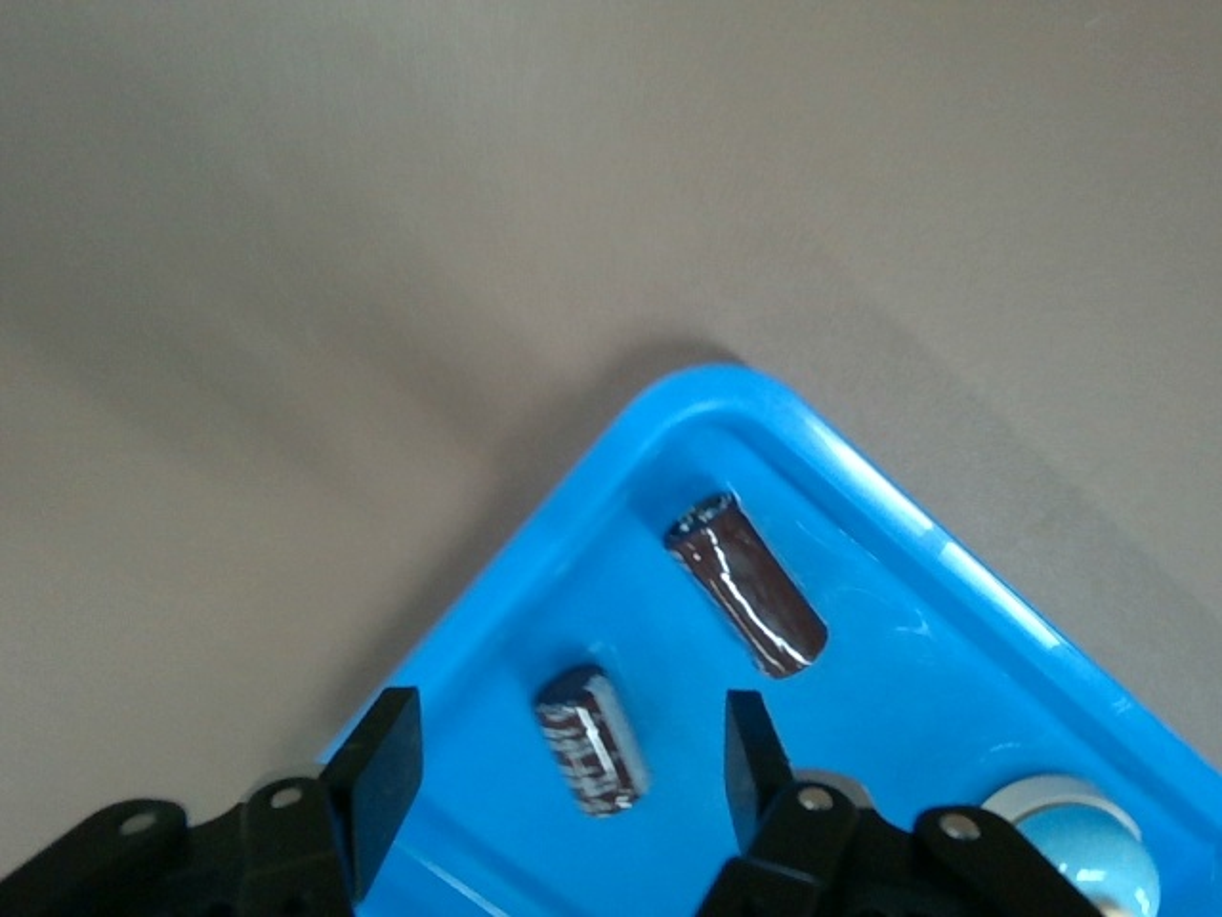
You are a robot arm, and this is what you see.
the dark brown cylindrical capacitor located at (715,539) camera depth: 245mm
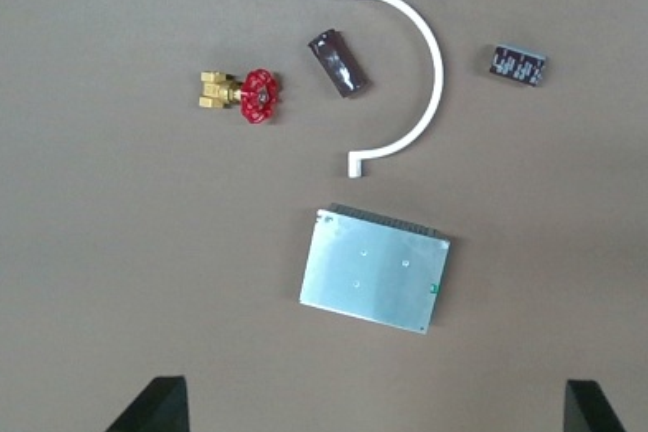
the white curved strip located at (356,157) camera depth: 618mm
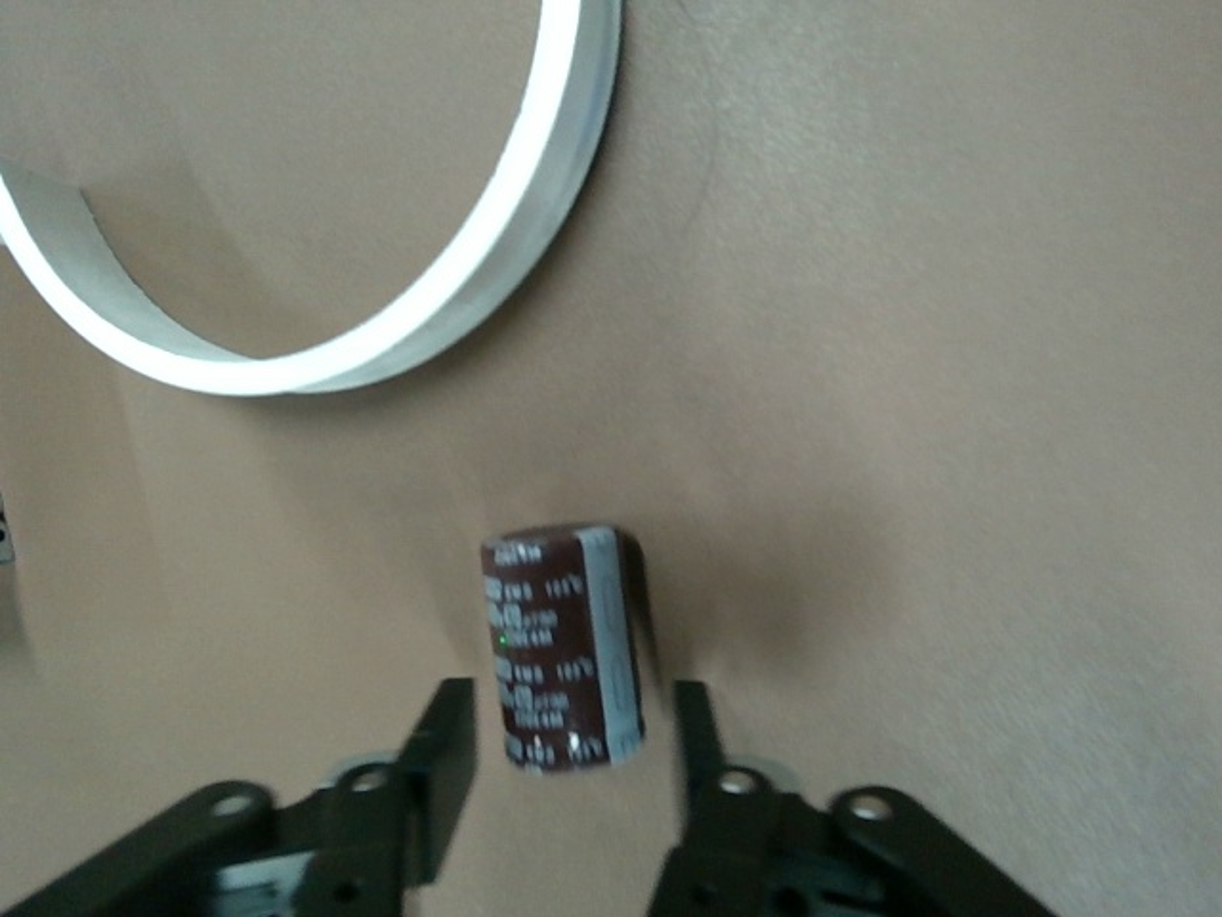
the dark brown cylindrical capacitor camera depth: 143mm
